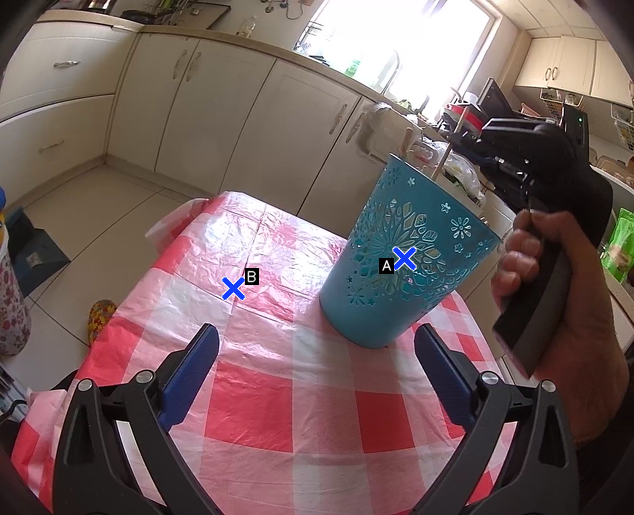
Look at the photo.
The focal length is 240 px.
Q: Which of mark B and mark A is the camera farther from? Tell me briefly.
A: Mark B is further away.
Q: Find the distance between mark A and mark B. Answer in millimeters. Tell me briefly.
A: approx 143 mm
